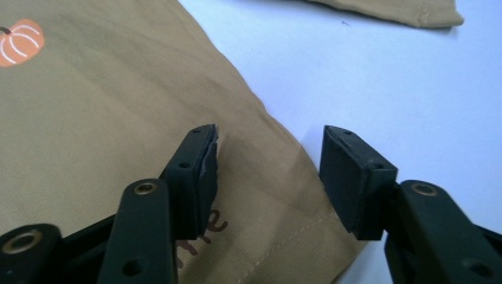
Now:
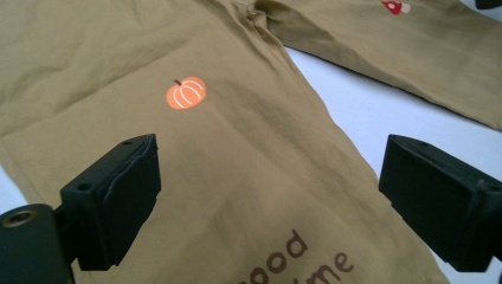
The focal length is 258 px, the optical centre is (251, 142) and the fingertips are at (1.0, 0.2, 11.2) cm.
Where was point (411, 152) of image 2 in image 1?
[334, 139]
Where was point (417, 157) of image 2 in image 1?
[336, 144]
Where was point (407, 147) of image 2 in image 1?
[333, 135]
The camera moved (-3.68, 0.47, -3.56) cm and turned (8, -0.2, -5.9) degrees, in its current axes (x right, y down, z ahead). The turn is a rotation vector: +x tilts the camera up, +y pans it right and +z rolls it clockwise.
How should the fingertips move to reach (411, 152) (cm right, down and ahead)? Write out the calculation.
In image 1: (334, 139)
Lens distortion: small
Corrected for the turn = (334, 139) rotated by (-8, 0.2, 5.9) degrees = (334, 184)
Shift in x = 334 - 411 = -77 px
Pixels from centre = 334 - 251 = 83 px
Depth = (focal length * move right - pixels from centre * move ahead) / shift = (258 * (-3.68) - 83 * (-3.56)) / (-77) = (-949.44 - (-295.48)) / (-77) = -653.96 / (-77) = 8.5 cm
Right of the camera = (x - centre x) * depth / focal length = (411 - 251) * 8.5 / 258 = 5.3 cm
Down from the camera = (y - centre y) * depth / focal length = (152 - 142) * 8.5 / 258 = 0.3 cm
Offset = (right, down, depth) - fingertips = (5.3, 0.3, 8.5) - (1.0, 0.2, 11.2) = (4.3, 0.1, -2.7) cm
Would the fingertips close on that exact spot? maybe
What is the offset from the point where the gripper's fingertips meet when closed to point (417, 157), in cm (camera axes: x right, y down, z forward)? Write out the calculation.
In image 1: (336, 144)
Lens distortion: small
Corrected for the turn = (336, 144) rotated by (-8, 0.2, 5.9) degrees = (336, 189)
Shift in x = 336 - 417 = -81 px
Pixels from centre = 336 - 251 = 85 px
Depth = (focal length * move right - pixels from centre * move ahead) / shift = (258 * (-3.68) - 85 * (-3.56)) / (-81) = (-949.44 - (-302.6)) / (-81) = -646.84 / (-81) = 8.0 cm
Right of the camera = (x - centre x) * depth / focal length = (417 - 251) * 8.0 / 258 = 5.1 cm
Down from the camera = (y - centre y) * depth / focal length = (157 - 142) * 8.0 / 258 = 0.5 cm
Offset = (right, down, depth) - fingertips = (5.1, 0.5, 8.0) - (1.0, 0.2, 11.2) = (4.1, 0.3, -3.2) cm
Would the fingertips close on that exact spot? maybe
